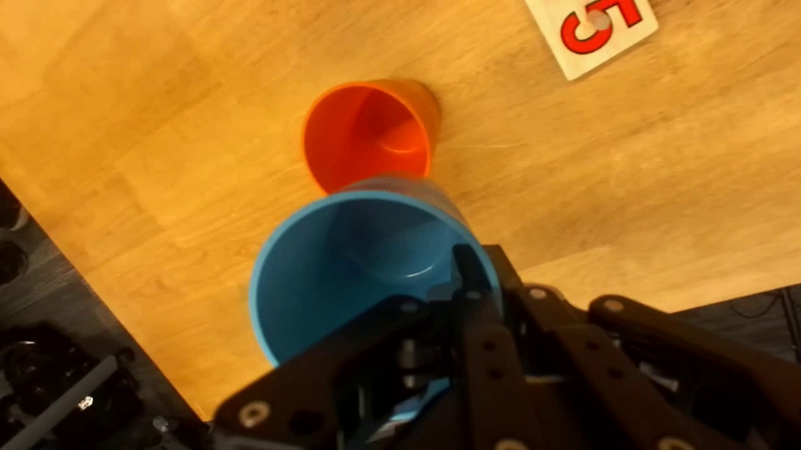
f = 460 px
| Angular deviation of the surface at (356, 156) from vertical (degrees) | 9 |
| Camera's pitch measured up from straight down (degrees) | 31 |
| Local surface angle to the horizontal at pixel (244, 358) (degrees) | 0 |
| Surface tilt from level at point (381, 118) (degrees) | 18 |
